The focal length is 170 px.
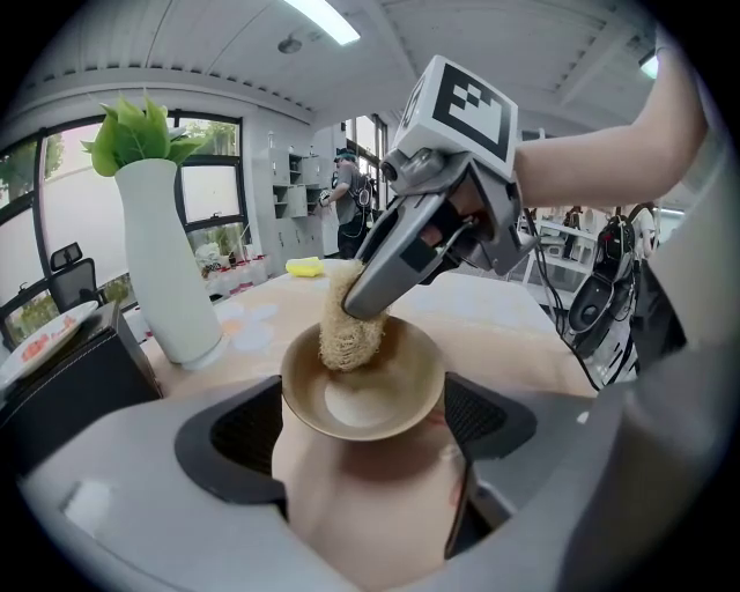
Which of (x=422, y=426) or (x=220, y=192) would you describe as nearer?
(x=422, y=426)

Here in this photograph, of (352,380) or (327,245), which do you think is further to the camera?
(327,245)

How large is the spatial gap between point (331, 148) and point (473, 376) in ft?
14.388

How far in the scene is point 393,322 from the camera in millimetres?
156

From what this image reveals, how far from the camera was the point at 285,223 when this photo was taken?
215.0 cm

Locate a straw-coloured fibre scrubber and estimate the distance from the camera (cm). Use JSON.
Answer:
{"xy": [345, 328], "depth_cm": 14.2}

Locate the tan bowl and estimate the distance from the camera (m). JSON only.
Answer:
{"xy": [363, 387], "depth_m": 0.140}

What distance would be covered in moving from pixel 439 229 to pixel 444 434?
153 millimetres

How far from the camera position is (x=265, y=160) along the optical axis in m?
1.704

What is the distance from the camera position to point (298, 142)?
2367 mm

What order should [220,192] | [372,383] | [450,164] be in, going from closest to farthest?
[450,164] → [372,383] → [220,192]

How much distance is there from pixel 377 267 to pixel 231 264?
2687 millimetres

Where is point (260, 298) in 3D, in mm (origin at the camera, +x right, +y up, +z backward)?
(-201, -14, -308)

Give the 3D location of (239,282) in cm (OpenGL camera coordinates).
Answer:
(-158.1, 11.4, -193.0)

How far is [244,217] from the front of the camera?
86.70 inches

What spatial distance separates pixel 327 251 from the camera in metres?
3.106

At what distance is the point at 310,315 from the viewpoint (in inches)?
10.21

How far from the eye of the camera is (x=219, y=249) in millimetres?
1972

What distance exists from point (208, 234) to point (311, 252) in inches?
60.63
